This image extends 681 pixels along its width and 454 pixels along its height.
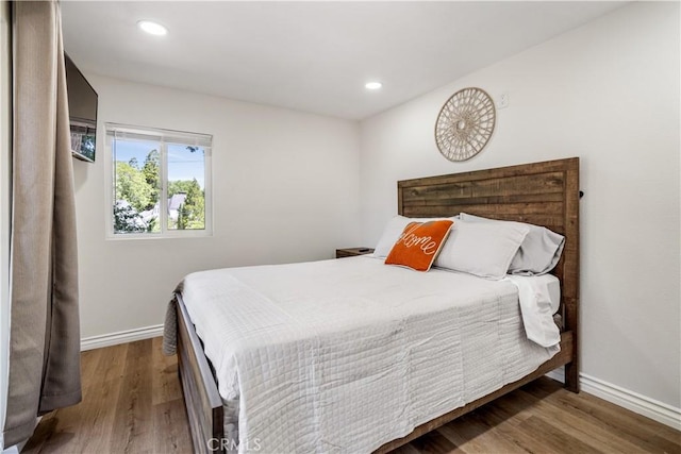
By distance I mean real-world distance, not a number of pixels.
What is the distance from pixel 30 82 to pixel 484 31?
247cm

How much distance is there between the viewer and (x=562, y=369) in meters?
2.21

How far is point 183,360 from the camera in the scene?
6.03 feet

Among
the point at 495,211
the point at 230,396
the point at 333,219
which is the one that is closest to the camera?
the point at 230,396

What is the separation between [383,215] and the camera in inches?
150

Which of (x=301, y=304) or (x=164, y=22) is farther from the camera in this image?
(x=164, y=22)

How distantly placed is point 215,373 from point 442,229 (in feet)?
5.84

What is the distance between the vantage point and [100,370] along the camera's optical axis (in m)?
2.34

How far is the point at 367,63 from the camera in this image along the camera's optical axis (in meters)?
2.56

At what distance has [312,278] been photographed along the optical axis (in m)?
2.08

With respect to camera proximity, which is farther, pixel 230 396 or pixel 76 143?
pixel 76 143

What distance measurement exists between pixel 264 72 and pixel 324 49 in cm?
64

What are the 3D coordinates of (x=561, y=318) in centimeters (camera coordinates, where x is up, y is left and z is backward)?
(-59, -142, -208)

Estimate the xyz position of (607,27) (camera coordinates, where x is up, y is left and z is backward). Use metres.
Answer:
(1.21, -1.61, -1.96)

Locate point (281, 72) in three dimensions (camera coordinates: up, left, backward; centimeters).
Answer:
(129, 49, -271)

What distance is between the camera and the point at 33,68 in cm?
139

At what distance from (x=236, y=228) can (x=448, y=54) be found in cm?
248

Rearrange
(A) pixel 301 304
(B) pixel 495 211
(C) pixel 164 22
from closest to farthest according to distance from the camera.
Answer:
(A) pixel 301 304
(C) pixel 164 22
(B) pixel 495 211

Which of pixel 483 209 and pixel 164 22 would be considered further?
pixel 483 209

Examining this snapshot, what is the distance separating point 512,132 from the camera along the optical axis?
8.14 feet

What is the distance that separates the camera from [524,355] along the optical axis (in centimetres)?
176

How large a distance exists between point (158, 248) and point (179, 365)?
50.9 inches

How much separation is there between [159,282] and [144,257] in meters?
0.26
